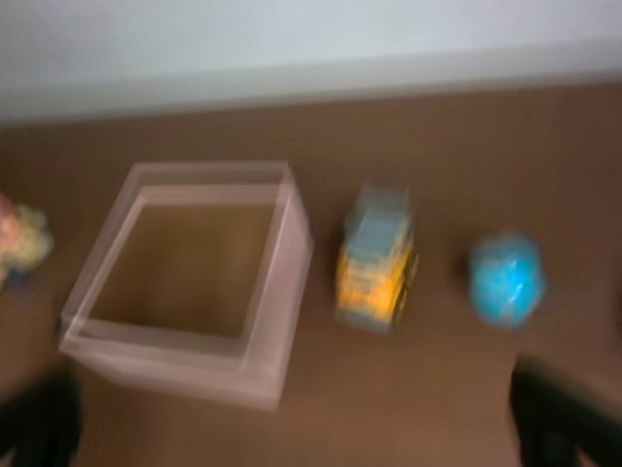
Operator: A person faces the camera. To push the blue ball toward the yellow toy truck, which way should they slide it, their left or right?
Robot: Right.
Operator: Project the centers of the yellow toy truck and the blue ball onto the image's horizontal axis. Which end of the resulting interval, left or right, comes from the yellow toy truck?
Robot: Left.
